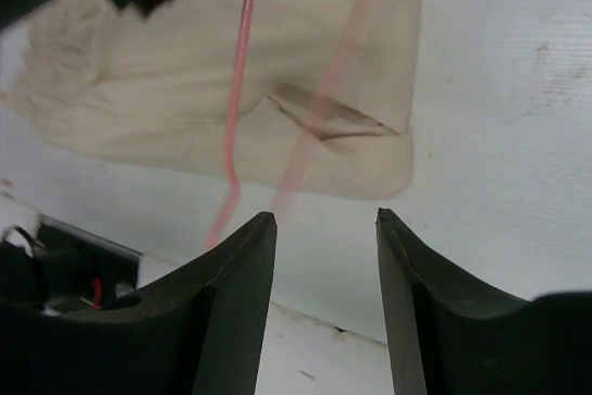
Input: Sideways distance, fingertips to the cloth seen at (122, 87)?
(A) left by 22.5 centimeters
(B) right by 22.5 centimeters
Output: (A)
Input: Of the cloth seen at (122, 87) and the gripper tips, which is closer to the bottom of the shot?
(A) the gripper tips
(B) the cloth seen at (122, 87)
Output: (A)
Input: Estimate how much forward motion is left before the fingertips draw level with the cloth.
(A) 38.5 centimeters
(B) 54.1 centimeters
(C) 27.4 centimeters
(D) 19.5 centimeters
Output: (C)
